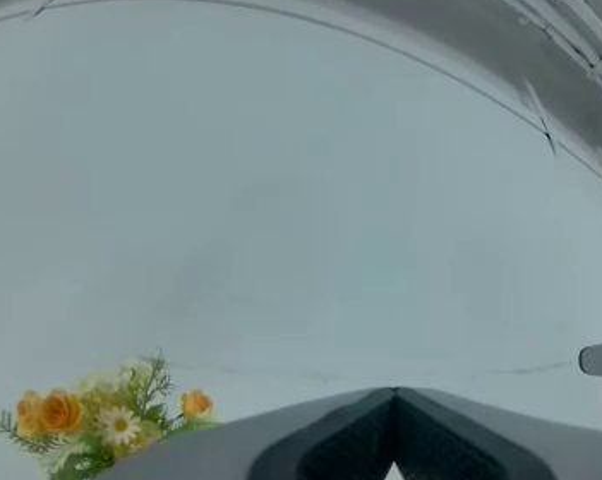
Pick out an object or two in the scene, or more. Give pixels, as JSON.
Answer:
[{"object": "flowers", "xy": [98, 419]}]

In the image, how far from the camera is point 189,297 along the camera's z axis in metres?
0.40

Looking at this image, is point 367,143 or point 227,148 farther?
point 367,143

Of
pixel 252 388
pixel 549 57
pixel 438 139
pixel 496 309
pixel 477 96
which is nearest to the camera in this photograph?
pixel 252 388

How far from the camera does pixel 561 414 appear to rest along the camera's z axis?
333 millimetres

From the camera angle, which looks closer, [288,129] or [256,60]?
[288,129]

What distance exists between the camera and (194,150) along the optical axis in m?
0.50

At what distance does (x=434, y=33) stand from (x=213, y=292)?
1452mm

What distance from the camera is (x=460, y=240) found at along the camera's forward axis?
494 millimetres

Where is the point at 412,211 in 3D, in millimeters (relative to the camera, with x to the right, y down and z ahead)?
(228, -63, 506)

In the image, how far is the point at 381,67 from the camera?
0.69 meters

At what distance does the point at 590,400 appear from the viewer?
34.0 cm

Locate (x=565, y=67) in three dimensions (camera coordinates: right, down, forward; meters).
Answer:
(1.655, -1.293, 0.997)

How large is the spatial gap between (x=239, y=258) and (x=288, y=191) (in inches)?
5.93

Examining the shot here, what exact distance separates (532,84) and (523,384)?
1721 mm

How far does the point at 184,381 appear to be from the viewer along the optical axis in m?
0.35

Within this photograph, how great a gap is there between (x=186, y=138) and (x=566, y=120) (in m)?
1.96

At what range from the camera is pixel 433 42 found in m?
0.95
